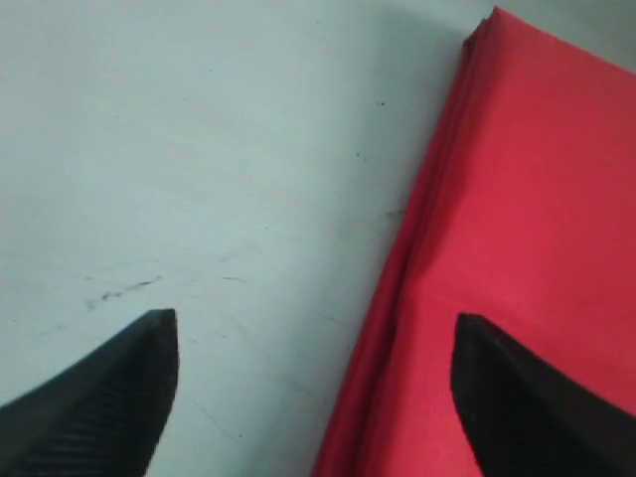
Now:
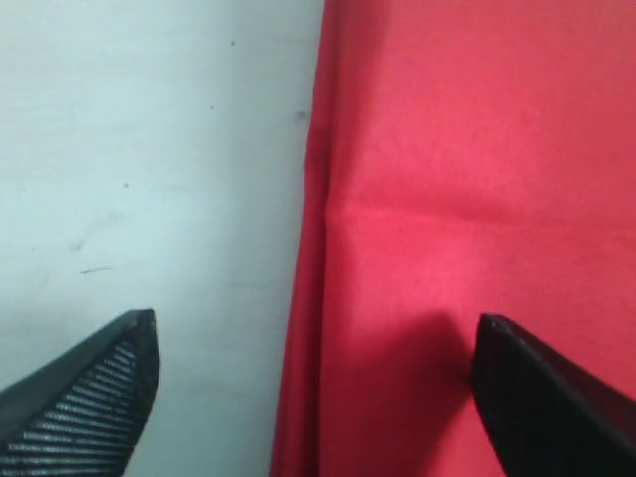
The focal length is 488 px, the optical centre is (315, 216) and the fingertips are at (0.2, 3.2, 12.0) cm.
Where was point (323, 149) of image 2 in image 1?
[407, 243]
